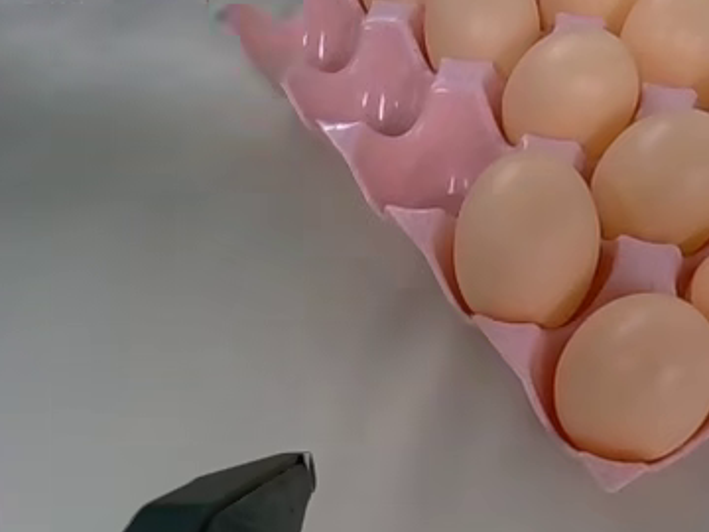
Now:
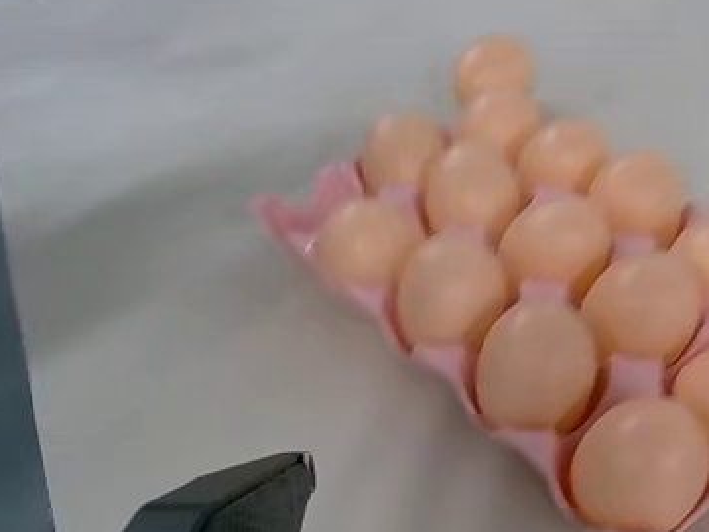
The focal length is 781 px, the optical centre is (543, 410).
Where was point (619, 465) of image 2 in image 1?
[609, 378]
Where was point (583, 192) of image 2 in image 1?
[617, 25]
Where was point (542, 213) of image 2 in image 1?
[555, 49]
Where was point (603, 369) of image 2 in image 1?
[607, 254]
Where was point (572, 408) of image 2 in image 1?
[565, 300]
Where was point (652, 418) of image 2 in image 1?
[657, 321]
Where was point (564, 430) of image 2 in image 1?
[553, 325]
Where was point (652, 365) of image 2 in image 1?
[668, 254]
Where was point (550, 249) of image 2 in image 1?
[563, 96]
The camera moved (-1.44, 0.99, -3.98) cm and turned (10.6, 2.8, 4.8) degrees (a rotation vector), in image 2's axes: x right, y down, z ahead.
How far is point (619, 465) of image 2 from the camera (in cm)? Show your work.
Same point in image 1: (609, 378)
Lens distortion: small
Without the rotation = (609, 378) rotated by (-10.6, -2.8, -4.8) degrees = (574, 519)
Shift in y = 519 - 465 = 54 px
Pixels from centre = 519 - 410 = 109 px
Depth = (focal length * move down - pixels from centre * move ahead) / shift = (781 * 0.99 - 109 * (-3.98)) / 54 = (773.19 - (-433.82)) / 54 = 1207.01 / 54 = 22.4 cm
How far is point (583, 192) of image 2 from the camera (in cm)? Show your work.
Same point in image 1: (617, 25)
Lens distortion: small
Without the rotation = (617, 25) rotated by (-10.6, -2.8, -4.8) degrees = (550, 189)
Shift in x = 550 - 583 = -33 px
Pixels from centre = 550 - 543 = 7 px
Depth = (focal length * move right - pixels from centre * move ahead) / shift = (781 * (-1.44) - 7 * (-3.98)) / (-33) = (-1124.64 - (-27.86)) / (-33) = -1096.78 / (-33) = 33.2 cm
